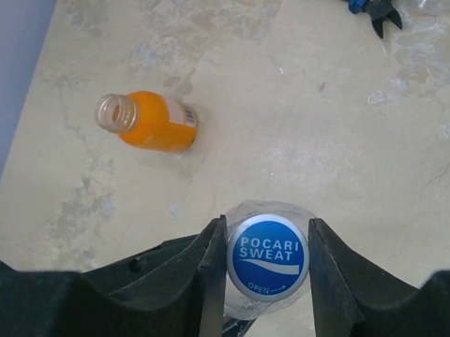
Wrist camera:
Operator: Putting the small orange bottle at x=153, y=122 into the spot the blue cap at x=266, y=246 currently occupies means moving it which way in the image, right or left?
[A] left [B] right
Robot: B
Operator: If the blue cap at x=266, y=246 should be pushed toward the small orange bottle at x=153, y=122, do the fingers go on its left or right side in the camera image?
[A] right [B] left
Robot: A
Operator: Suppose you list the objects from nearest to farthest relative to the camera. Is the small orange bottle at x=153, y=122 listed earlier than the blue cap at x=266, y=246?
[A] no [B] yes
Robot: A
